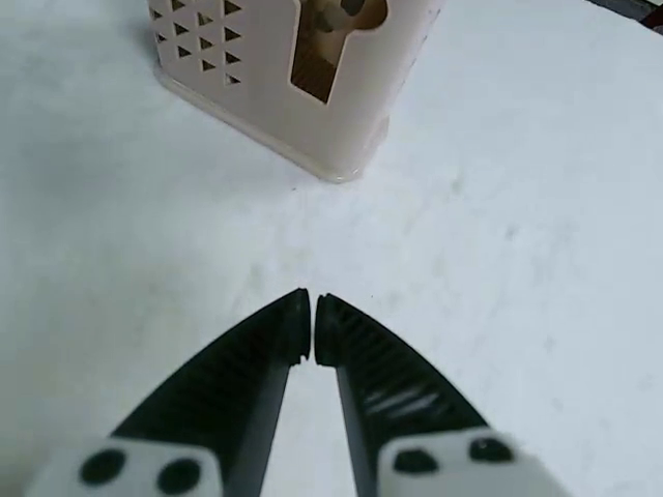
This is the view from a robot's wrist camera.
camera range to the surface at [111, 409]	0.21m
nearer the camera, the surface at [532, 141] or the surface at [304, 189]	the surface at [304, 189]
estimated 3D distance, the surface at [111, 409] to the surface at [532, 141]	0.32m
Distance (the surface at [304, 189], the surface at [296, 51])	0.08m
